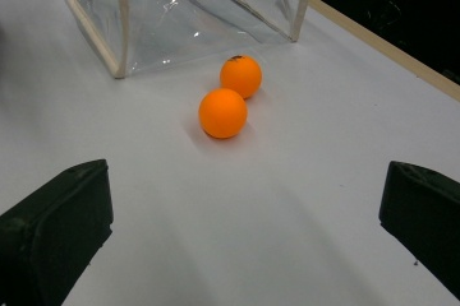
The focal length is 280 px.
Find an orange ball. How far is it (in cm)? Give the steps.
Position in the image: (222, 111)
Endpoints: (222, 88), (222, 138)
Size in pixels = 138 - 88 = 50 px
Physical size ≈ 4.0 cm
Depth = focal length × physical size / size in pixels = 280 × 4.0 / 50 = 22.4 cm
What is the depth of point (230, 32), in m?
0.353
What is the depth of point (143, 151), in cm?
21.6
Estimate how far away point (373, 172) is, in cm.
23.8
